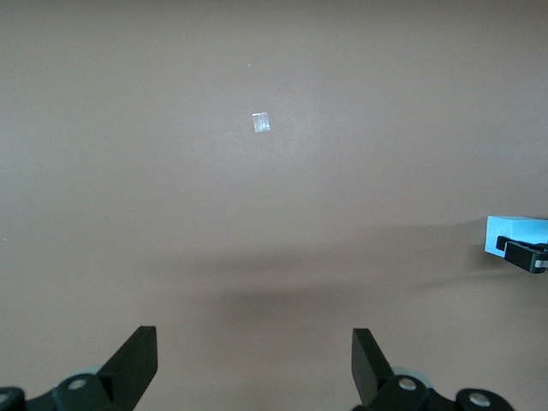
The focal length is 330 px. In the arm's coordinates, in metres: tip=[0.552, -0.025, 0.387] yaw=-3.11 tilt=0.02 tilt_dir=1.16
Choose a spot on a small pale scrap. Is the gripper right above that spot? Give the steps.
Small pale scrap: pixel (261, 123)
Where the gripper would land: (273, 220)
Gap right in the image ≈ -0.017 m
Gap up in the image ≈ 0.161 m
Image right, in the arm's axes = (cos(yaw), sin(yaw)) = (cos(-3.11), sin(-3.11)) = (-1.000, -0.032)
Image up, in the arm's axes = (-sin(yaw), cos(yaw)) = (0.032, -1.000)
Move = gap right × image right + gap up × image up = -0.017 × (-1.000, -0.032) + 0.161 × (0.032, -1.000) = (0.022, -0.160) m
New position = tip + move = (0.552, -0.025) + (0.022, -0.160) = (0.574, -0.185) m
Distance to move = √(0.022² + (-0.160)²) = 0.162 m
Lined up (within 0.02 m)? 0.162 ≥ 0.02, so no
